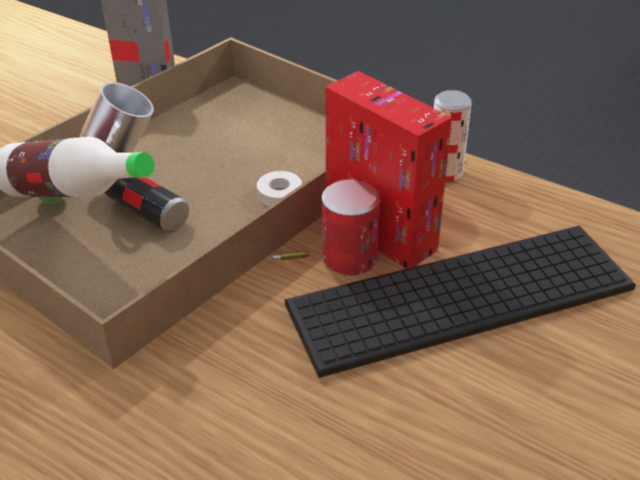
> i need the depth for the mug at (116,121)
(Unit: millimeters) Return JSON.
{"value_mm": 1144}
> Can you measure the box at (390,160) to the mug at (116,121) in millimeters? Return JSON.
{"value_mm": 391}
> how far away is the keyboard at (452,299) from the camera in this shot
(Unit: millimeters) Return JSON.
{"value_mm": 1045}
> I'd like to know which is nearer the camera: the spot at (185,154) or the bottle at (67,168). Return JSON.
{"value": "bottle at (67,168)"}
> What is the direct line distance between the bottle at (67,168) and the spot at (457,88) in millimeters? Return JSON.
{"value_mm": 2501}
